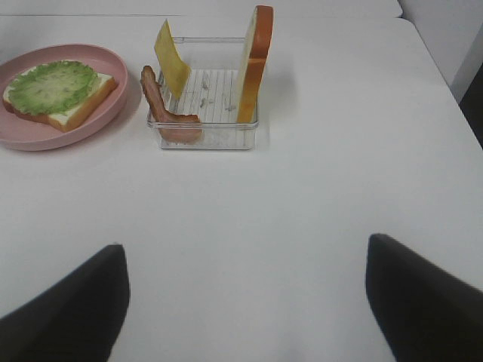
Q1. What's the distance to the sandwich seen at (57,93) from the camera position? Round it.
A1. ~51 cm

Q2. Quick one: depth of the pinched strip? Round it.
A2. ~46 cm

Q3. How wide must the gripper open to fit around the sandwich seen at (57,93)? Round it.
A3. ~12 cm

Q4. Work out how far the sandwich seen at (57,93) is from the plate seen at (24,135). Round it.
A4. ~7 cm

